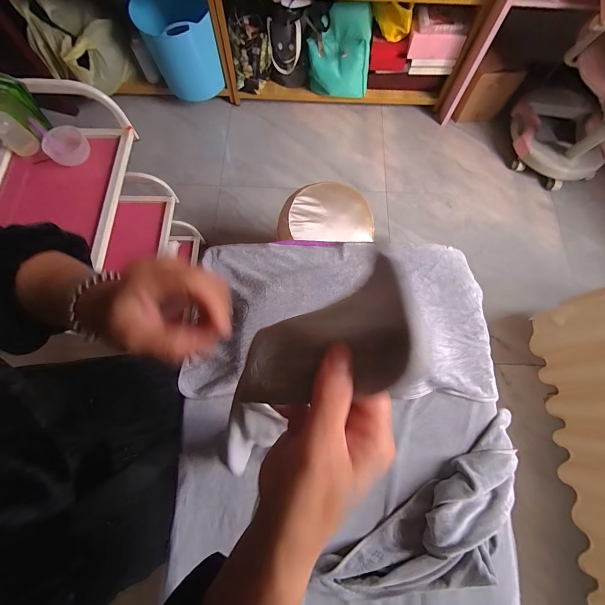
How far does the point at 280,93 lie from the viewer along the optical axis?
164.9 cm

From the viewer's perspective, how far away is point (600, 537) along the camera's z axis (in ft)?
3.421

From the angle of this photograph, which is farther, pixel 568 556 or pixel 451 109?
pixel 451 109

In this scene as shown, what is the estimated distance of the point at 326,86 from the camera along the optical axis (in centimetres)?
157.3

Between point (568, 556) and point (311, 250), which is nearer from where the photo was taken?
point (311, 250)

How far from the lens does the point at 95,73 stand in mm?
1530

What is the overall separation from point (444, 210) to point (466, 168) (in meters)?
0.315

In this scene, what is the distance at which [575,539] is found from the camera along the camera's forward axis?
43.99 inches

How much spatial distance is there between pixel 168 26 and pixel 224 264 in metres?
1.207

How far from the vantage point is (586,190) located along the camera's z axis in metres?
1.604

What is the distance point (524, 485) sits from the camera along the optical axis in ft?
4.183

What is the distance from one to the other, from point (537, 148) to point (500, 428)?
1521 millimetres

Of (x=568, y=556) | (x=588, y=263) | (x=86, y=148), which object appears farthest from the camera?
(x=588, y=263)

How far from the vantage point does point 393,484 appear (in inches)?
24.58

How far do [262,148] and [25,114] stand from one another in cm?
112.0

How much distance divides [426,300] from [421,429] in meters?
0.291

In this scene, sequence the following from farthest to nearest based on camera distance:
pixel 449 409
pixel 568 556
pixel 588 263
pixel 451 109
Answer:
pixel 451 109, pixel 588 263, pixel 568 556, pixel 449 409

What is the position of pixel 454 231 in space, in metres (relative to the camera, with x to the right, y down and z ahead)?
(0.760, -0.354, 1.502)

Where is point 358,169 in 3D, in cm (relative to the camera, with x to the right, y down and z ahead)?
(30.0, -71.8, 162.2)

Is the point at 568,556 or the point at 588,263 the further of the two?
the point at 588,263

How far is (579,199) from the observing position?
1612 mm

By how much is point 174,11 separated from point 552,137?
1.886 metres

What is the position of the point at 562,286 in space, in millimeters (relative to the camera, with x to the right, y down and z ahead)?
(1208, -76, 1398)
